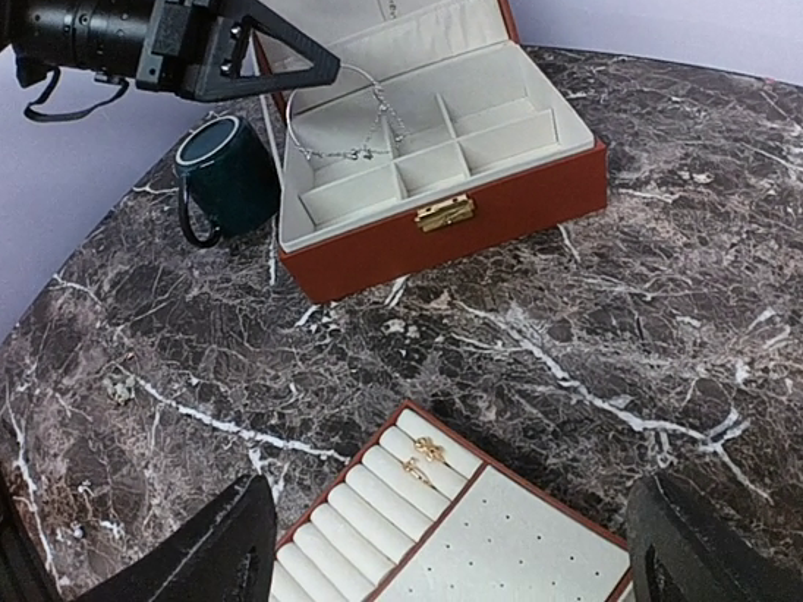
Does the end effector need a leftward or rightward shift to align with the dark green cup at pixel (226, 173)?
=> From what I can see, left.
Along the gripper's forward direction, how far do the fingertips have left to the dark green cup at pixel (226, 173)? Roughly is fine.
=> Something like 33 cm.
